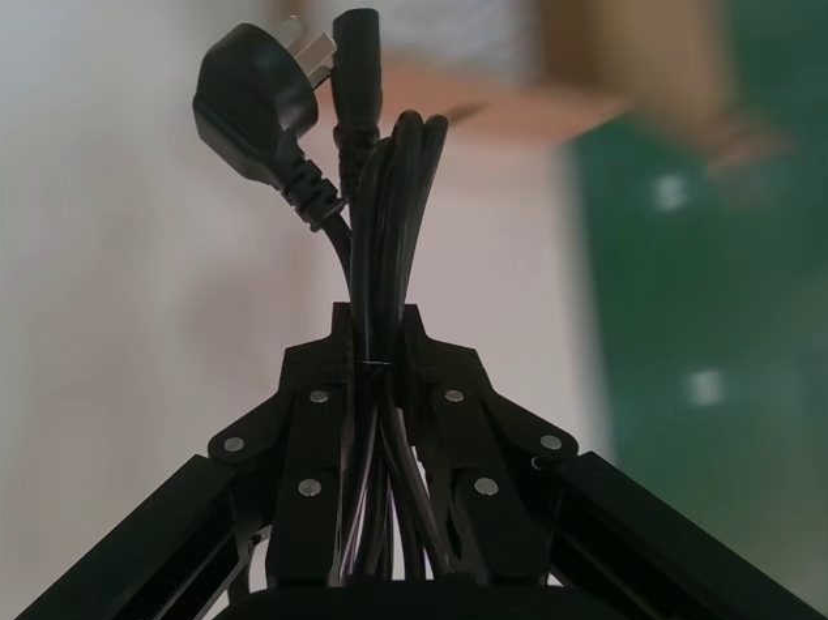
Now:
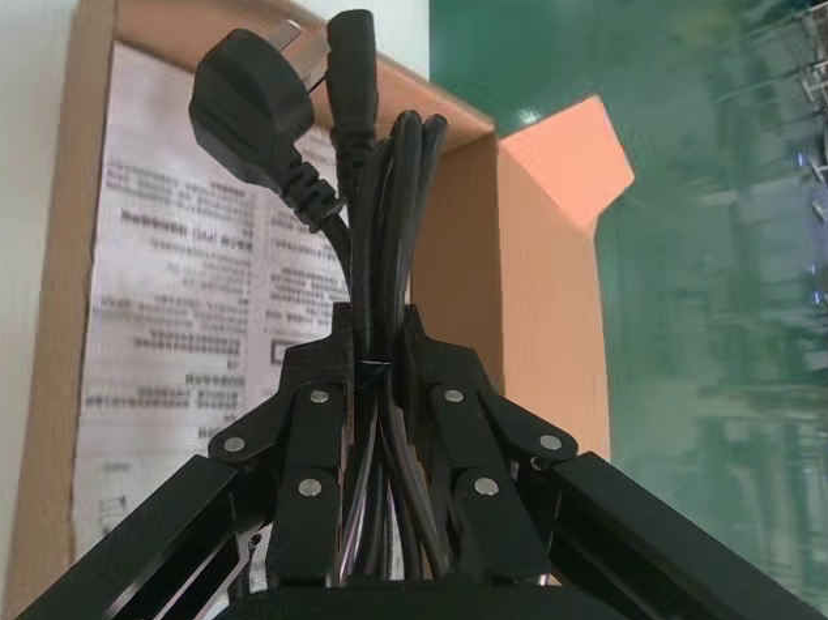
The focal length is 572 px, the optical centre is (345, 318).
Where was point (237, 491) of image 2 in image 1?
on the gripper
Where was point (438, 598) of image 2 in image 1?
on the gripper
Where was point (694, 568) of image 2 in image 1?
on the gripper
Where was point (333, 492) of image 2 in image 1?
on the gripper
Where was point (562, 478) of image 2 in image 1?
on the gripper
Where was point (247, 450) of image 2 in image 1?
on the gripper
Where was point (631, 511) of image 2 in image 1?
on the gripper
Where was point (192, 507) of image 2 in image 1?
on the gripper
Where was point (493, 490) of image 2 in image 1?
on the gripper
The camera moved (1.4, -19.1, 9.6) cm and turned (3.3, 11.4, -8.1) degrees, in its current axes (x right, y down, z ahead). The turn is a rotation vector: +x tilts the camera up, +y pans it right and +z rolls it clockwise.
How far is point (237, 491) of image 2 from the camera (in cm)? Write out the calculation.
In image 1: it moves with the camera, so can't triangulate
Depth by eye ≈ 9.2 cm
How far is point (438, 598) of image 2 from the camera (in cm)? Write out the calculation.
In image 1: it moves with the camera, so can't triangulate
Depth by eye ≈ 6.6 cm
